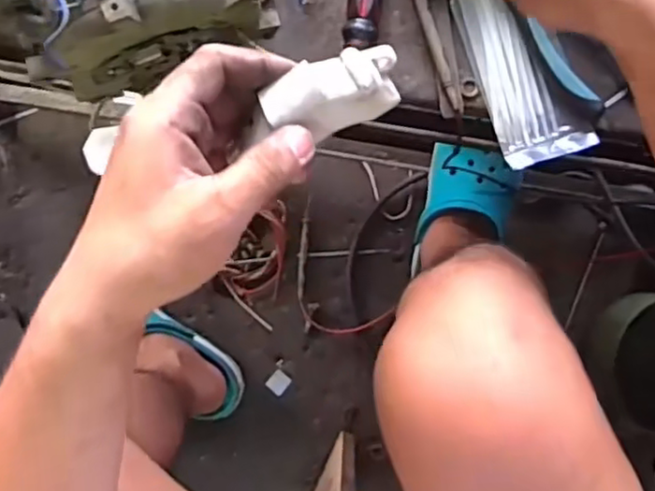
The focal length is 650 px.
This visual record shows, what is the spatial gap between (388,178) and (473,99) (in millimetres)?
377

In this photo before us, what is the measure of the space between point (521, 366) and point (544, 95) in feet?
0.889

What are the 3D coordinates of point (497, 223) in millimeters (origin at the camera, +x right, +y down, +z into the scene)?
(205, -28, 775)

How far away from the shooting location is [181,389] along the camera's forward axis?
70.8 centimetres

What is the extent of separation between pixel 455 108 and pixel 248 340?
1.679ft

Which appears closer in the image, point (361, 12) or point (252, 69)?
point (252, 69)

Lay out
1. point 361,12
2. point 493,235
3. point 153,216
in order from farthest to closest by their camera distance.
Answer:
point 493,235 → point 361,12 → point 153,216

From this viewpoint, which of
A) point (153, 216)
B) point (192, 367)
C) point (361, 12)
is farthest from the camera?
point (192, 367)

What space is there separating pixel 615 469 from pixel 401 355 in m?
0.143

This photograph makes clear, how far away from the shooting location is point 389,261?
3.025 feet

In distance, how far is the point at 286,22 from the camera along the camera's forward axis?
53.7cm

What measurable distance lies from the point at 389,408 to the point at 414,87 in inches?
10.82

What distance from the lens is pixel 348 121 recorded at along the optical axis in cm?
32.7

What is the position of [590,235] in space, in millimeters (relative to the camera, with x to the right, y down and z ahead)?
(366, -16, 891)

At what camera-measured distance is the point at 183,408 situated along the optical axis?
70.9 cm

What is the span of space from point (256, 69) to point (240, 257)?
2.023 ft

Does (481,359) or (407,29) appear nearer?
(481,359)

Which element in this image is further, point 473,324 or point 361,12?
point 361,12

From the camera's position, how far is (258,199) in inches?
11.64

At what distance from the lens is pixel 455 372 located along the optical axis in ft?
1.163

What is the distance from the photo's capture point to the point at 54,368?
304 millimetres

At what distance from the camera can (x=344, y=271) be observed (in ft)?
3.017

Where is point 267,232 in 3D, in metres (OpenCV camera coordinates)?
(-0.082, -0.021, 0.915)
